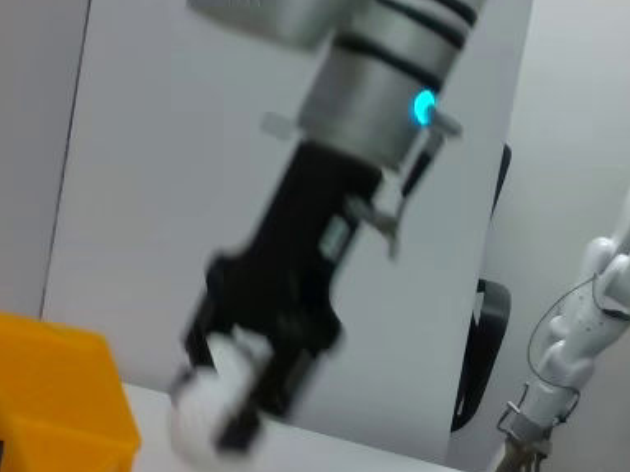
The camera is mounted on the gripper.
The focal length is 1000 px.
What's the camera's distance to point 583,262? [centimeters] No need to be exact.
226 cm.
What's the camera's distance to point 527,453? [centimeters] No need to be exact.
205 cm.
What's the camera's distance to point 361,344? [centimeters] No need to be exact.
92 cm.
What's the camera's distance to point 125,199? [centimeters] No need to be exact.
93 cm.
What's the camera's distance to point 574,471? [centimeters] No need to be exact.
239 cm.
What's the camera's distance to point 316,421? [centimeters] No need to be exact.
93 cm.
